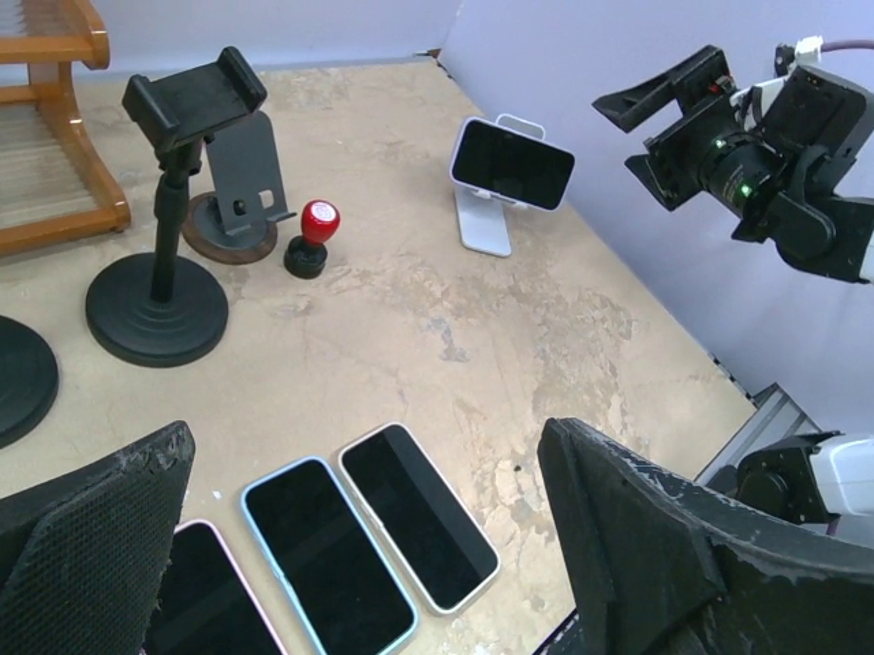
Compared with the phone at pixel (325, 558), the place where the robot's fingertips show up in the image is higher.
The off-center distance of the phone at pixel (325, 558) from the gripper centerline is 5.2cm to the left.
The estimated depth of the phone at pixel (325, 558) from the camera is 42.4cm.
